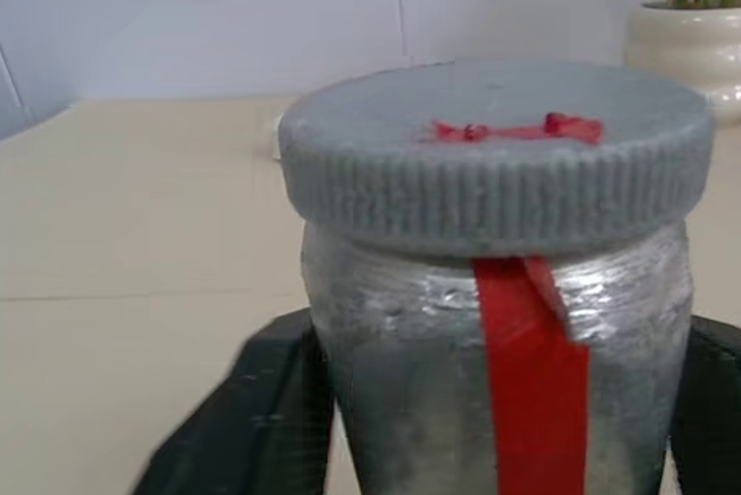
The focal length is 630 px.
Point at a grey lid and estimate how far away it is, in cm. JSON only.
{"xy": [493, 152], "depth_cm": 5.8}
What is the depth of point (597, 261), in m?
0.062
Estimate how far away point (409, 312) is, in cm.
6.3
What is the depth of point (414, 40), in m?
0.660
